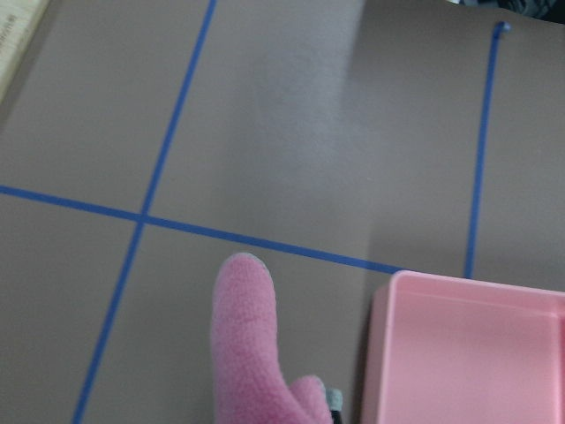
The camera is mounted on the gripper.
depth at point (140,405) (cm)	44.9
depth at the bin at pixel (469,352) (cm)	47.0
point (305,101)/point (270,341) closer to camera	point (270,341)
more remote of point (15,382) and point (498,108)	point (498,108)
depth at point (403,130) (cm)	53.8
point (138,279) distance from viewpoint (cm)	48.1
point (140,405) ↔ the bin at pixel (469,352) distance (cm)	37.5
